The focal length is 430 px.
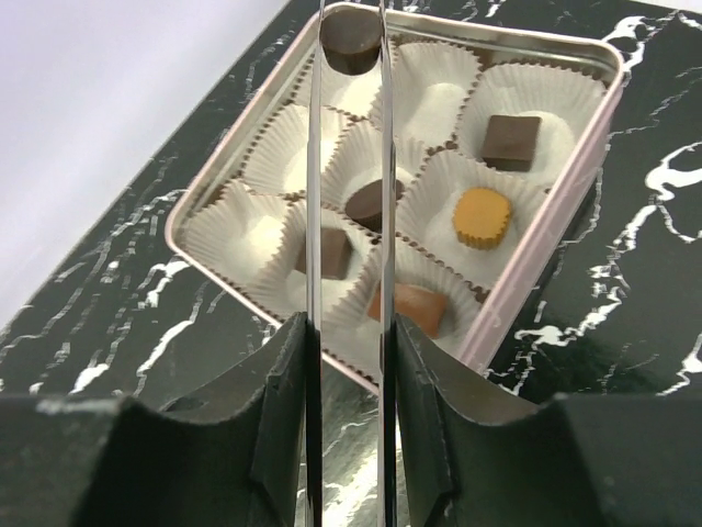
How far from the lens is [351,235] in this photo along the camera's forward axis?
0.23 m

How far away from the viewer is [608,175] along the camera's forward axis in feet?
0.73

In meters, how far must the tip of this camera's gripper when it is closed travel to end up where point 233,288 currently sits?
0.09

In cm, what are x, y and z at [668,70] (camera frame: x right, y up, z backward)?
(17.0, 10.7, -23.1)

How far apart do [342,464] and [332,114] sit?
7.80 inches

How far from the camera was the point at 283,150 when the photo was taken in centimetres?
27.6

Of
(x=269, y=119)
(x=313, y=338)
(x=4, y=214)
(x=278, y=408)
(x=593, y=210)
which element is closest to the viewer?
(x=278, y=408)

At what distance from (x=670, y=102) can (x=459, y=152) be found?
0.385ft

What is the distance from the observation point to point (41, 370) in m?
0.32

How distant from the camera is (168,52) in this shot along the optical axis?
38.3 centimetres

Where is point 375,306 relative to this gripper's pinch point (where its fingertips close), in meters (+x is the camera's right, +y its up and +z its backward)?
(0.012, 0.000, -0.066)

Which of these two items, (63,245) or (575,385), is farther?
(63,245)

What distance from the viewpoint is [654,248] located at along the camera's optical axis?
20.1 cm

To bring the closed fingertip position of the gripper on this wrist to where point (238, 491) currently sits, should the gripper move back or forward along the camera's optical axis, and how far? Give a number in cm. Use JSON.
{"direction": "back", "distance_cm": 8.9}

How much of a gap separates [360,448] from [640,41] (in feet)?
0.90

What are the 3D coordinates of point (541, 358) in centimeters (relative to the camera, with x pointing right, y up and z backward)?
(8.8, -4.3, -20.2)

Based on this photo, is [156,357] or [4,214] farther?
[4,214]

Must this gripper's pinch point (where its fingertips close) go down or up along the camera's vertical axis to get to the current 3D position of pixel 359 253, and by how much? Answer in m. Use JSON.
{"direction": "up", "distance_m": 0.028}

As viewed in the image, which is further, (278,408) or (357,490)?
(357,490)

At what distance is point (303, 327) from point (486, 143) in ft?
0.50

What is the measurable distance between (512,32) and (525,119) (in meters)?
0.04

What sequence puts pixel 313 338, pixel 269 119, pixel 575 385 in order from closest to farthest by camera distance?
pixel 313 338, pixel 575 385, pixel 269 119

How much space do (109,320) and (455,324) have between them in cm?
25.4

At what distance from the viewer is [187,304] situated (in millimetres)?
292

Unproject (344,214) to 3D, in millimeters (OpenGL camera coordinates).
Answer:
(-6, 29, -231)

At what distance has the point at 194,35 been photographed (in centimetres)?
39.0

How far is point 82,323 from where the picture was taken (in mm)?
322
